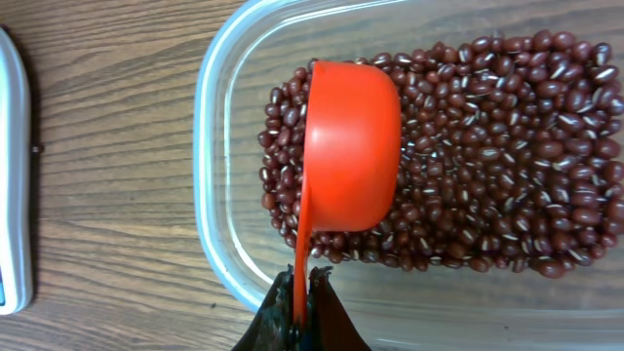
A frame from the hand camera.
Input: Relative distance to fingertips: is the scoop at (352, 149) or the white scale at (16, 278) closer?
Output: the scoop
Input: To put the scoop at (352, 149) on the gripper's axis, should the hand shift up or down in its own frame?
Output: up
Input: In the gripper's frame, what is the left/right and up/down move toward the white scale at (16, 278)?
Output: left by 7.8 inches, down by 3.2 inches
